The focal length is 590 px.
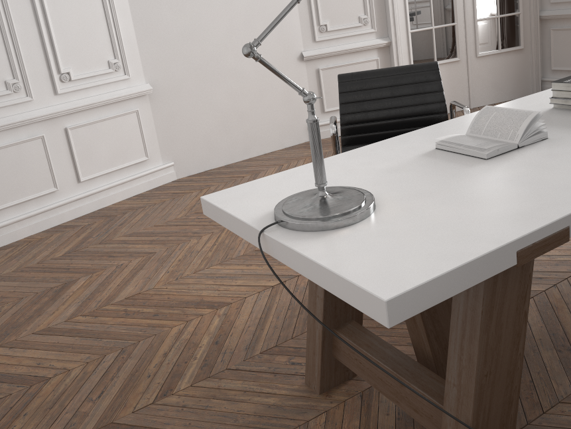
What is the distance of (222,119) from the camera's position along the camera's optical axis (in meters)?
4.92

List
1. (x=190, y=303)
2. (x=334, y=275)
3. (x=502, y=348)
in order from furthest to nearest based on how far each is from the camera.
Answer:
1. (x=190, y=303)
2. (x=502, y=348)
3. (x=334, y=275)

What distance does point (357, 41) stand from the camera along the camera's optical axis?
17.2 feet

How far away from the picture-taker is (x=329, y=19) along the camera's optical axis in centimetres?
512

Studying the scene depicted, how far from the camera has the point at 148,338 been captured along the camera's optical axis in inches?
101

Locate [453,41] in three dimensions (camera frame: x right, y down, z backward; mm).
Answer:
(1600, -1637, -5432)

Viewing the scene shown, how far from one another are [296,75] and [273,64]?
0.85ft

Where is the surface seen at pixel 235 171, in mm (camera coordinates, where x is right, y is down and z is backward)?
(-414, -353, -4809)

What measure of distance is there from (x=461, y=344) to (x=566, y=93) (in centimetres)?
122

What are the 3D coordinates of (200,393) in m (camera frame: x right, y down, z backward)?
(-0.30, 0.64, -2.17)

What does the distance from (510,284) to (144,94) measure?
3690mm

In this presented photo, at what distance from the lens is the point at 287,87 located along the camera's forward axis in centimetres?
515

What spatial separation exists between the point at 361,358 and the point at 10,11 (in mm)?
3240

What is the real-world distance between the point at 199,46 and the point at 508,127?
331 cm

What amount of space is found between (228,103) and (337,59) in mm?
1128

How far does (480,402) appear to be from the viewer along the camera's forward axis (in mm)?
1450

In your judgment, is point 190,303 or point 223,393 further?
point 190,303

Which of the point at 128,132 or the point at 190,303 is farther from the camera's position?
the point at 128,132

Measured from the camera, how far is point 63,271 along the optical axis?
3.38 metres

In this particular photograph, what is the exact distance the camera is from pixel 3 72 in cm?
377

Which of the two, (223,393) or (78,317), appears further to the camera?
(78,317)

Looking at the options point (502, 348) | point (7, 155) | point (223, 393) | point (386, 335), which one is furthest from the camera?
point (7, 155)

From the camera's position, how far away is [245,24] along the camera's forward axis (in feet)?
15.8
